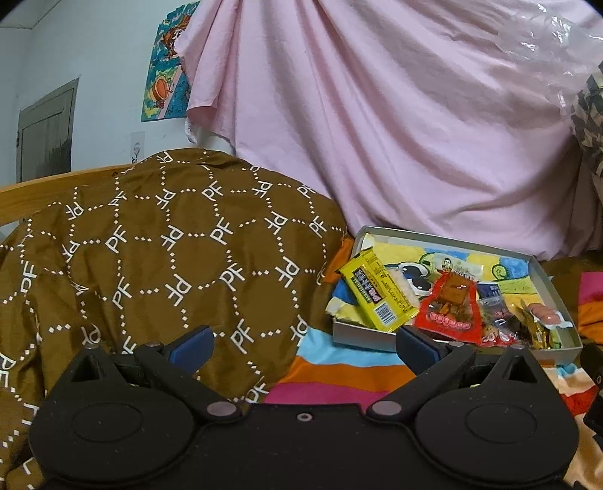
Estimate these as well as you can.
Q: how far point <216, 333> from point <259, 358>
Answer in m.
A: around 0.056 m
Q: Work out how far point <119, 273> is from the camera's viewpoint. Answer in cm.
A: around 28.1 cm
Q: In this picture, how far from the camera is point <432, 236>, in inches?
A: around 18.6 in
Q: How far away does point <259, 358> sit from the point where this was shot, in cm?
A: around 29.4 cm
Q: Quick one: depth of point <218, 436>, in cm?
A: around 5.0 cm
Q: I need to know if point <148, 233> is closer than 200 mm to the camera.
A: nope
